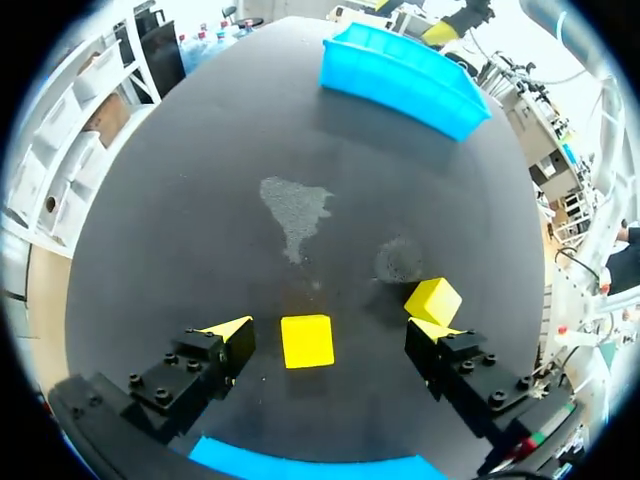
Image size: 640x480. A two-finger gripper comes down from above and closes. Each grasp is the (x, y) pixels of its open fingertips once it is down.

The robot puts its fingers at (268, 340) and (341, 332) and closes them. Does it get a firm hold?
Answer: Yes

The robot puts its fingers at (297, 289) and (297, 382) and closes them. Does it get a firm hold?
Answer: Yes

